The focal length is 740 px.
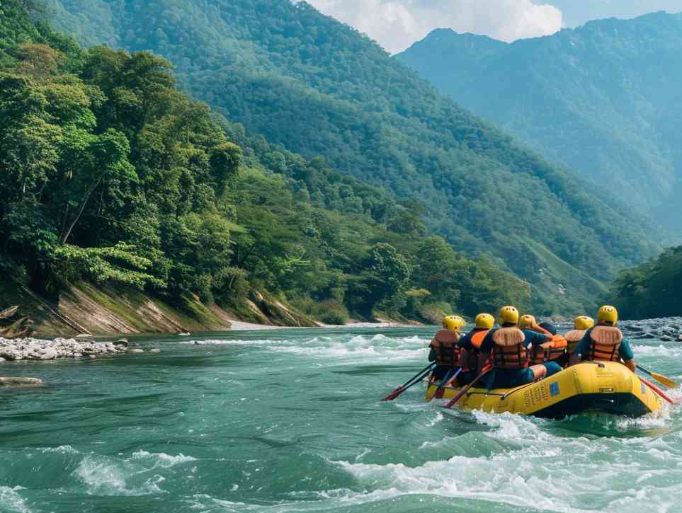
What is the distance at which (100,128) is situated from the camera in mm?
38003

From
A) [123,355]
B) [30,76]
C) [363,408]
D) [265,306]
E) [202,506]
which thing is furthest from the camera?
[265,306]

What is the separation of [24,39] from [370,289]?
41456 mm

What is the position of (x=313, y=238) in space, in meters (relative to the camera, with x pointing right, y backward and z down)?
(-2.98, -79.40, -1.91)

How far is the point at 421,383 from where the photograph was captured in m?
17.3

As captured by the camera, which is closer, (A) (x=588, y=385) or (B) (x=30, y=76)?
(A) (x=588, y=385)

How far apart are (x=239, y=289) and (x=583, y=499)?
4210 cm

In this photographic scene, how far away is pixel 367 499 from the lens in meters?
7.22

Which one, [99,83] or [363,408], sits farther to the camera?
[99,83]

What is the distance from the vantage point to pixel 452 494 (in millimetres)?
7346

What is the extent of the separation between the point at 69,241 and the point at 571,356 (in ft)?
92.9

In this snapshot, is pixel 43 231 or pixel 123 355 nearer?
pixel 123 355

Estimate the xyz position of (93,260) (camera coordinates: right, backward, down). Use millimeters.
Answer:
(-10432, -30969, 179)

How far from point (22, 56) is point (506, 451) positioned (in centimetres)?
5223

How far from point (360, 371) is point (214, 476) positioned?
12.1 metres

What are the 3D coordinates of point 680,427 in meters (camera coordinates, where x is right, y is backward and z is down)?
(5.22, -11.41, 2.62)

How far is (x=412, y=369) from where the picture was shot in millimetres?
21150

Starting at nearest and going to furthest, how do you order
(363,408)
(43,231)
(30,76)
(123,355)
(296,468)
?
(296,468)
(363,408)
(123,355)
(43,231)
(30,76)

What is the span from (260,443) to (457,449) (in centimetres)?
264

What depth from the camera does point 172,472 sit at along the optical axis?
8358 millimetres

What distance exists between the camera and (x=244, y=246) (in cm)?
5072

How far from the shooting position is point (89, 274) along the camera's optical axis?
34.7 m

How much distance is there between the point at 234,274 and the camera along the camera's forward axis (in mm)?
46511
